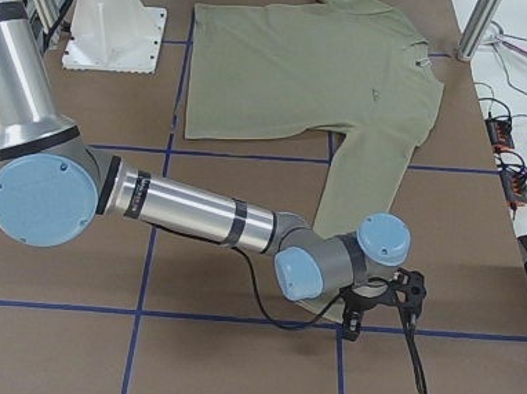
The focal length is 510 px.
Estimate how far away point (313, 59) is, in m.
1.443
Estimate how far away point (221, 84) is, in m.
1.385
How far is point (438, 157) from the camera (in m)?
1.251
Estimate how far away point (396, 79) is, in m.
1.396
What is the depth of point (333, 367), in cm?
96.1
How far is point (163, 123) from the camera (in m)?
1.307
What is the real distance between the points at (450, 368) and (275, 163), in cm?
57.0
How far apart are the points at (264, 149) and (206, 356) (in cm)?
51.5
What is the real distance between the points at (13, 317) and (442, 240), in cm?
91.3
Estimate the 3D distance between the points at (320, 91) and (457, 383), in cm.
76.0
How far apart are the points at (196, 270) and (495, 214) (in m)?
0.686
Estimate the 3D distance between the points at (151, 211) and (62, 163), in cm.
22.0
